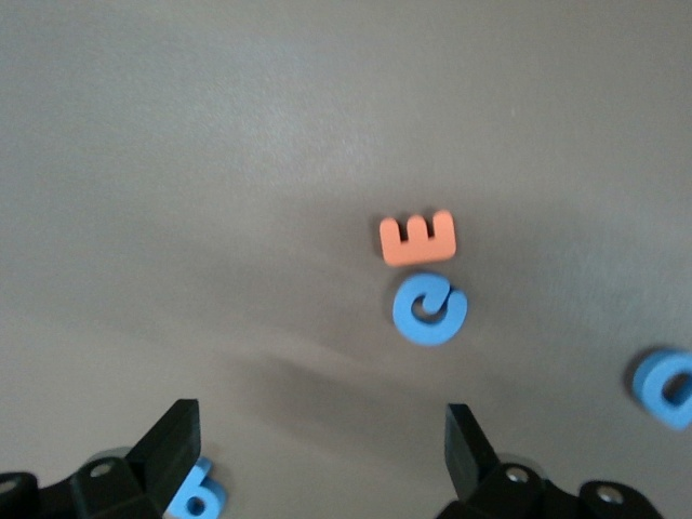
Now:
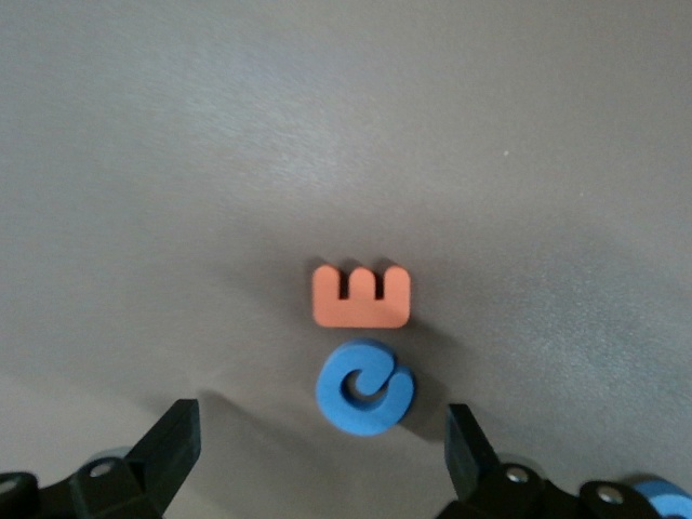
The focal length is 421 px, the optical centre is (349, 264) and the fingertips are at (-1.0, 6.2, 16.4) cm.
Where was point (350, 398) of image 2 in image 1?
[419, 317]
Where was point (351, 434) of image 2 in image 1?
[423, 345]
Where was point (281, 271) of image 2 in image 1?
[351, 228]
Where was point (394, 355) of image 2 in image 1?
[448, 280]
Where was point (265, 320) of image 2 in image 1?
[345, 267]
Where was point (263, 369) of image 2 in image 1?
[349, 303]
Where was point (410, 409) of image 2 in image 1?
[466, 321]
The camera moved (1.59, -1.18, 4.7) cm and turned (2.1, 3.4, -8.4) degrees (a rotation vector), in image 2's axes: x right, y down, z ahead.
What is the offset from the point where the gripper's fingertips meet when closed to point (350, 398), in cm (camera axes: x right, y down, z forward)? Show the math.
In image 1: (419, 317)
Lens distortion: small
Corrected for the turn = (419, 317) rotated by (-2.1, -3.4, 8.4) degrees = (384, 340)
Shift in y = 340 − 398 = -58 px
Pixels from centre = 340 − 264 = 76 px
Depth = (focal length × move down − pixels from centre × move ahead) ÷ shift = (421 × (-1.18) − 76 × 4.7) ÷ (-58) = (-496.78 − 357.2) ÷ (-58) = -853.98 ÷ (-58) = 14.7 cm
Right of the camera = (x − centre x) × depth ÷ focal length = (350 − 349) × 14.7 ÷ 421 = 0.0 cm
Down from the camera = (y − centre y) × depth ÷ focal length = (398 − 264) × 14.7 ÷ 421 = 4.7 cm
Offset = (right, down, depth) − fingertips = (0.0, 4.7, 14.7) − (-1.0, 6.2, 16.4) = (1.0, -1.5, -1.7) cm
Is that point where the fingertips would close? maybe
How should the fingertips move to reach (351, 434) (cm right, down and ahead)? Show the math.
In image 1: (423, 345)
Lens distortion: small
Corrected for the turn = (423, 345) rotated by (-2.1, -3.4, 8.4) degrees = (384, 369)
Shift in y = 369 − 434 = -65 px
Pixels from centre = 369 − 264 = 105 px
Depth = (focal length × move down − pixels from centre × move ahead) ÷ shift = (421 × (-1.18) − 105 × 4.7) ÷ (-65) = (-496.78 − 493.5) ÷ (-65) = -990.28 ÷ (-65) = 15.2 cm
Right of the camera = (x − centre x) × depth ÷ focal length = (351 − 349) × 15.2 ÷ 421 = 0.1 cm
Down from the camera = (y − centre y) × depth ÷ focal length = (434 − 264) × 15.2 ÷ 421 = 6.1 cm
Offset = (right, down, depth) − fingertips = (0.1, 6.1, 15.2) − (-1.0, 6.2, 16.4) = (1.1, -0.1, -1.2) cm
Is that point where the fingertips would close? yes
